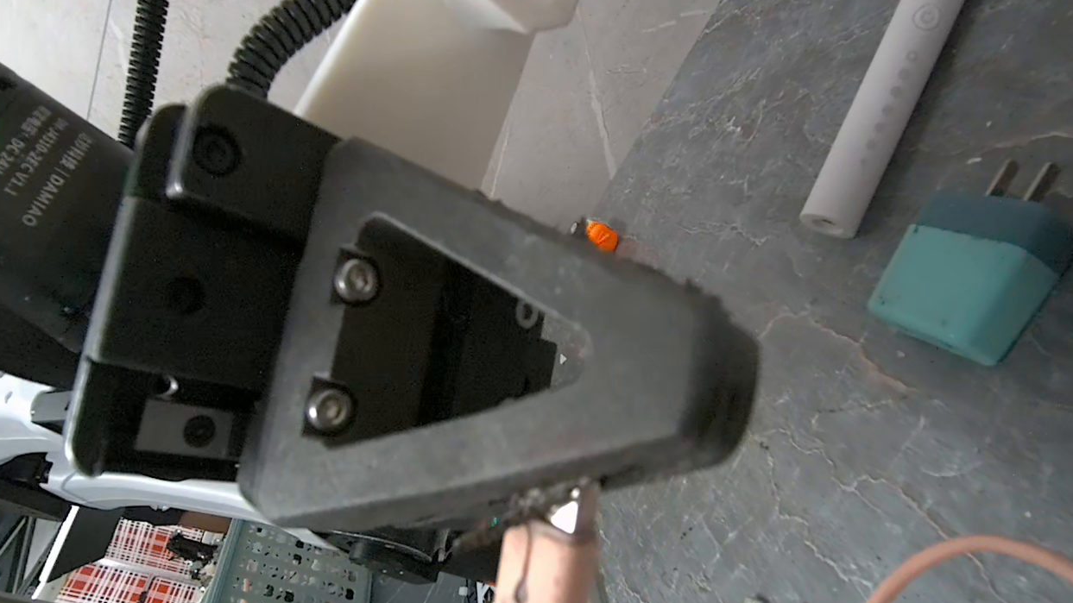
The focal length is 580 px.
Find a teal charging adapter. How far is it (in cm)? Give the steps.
Position in the image: (985, 253)
Edge pixels: (925, 340), (1043, 166)
Apparent size = √((1043 - 925)² + (340 - 166)²) = 210 px
True size ≈ 6.6 cm
Distance = focal length × true size / apparent size = 580 × 6.6 / 210 = 18.2 cm
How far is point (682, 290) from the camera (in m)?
0.068
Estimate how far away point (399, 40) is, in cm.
12.7
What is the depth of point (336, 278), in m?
0.102
